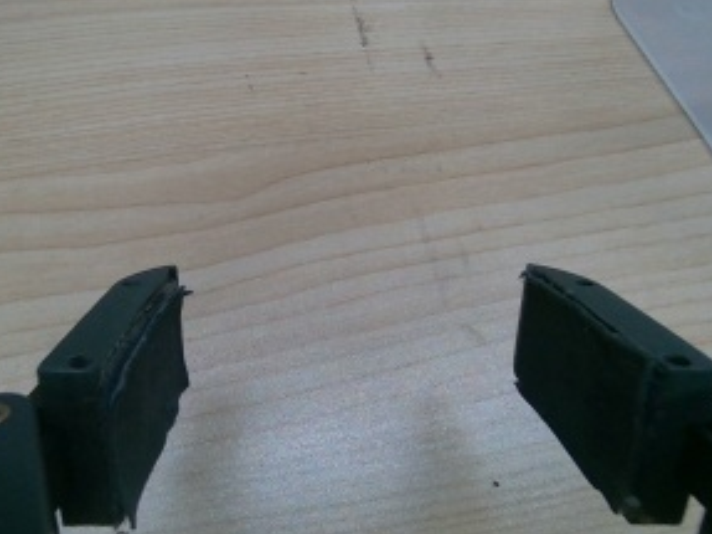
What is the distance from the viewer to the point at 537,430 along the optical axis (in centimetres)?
13.6

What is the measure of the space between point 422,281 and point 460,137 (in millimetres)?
56

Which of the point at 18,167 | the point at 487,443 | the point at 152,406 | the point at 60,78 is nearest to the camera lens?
the point at 152,406

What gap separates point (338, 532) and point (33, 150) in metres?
0.14

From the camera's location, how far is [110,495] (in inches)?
2.51

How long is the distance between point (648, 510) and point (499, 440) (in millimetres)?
56

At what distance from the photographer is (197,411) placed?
0.420ft

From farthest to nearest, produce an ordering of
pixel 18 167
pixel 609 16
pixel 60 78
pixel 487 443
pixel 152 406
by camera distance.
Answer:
pixel 609 16 → pixel 60 78 → pixel 18 167 → pixel 487 443 → pixel 152 406

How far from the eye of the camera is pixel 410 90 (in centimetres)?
19.0

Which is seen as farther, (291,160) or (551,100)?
(551,100)

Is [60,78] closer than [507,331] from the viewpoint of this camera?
No

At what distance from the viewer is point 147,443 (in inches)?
2.91

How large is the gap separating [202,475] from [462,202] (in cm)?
10.7

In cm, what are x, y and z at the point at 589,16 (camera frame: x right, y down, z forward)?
(8.9, -9.7, 22.0)

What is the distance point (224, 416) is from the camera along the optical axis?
5.05 inches

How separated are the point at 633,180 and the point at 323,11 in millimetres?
125

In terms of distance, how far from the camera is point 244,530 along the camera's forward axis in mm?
117

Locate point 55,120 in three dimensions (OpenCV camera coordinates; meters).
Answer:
(-0.100, -0.049, 0.168)

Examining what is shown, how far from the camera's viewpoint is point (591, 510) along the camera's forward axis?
128 millimetres

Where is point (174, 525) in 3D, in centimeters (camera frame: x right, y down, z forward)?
(-4.0, 5.7, 11.5)

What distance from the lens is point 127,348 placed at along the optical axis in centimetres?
7.0

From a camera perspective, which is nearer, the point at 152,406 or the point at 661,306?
the point at 152,406
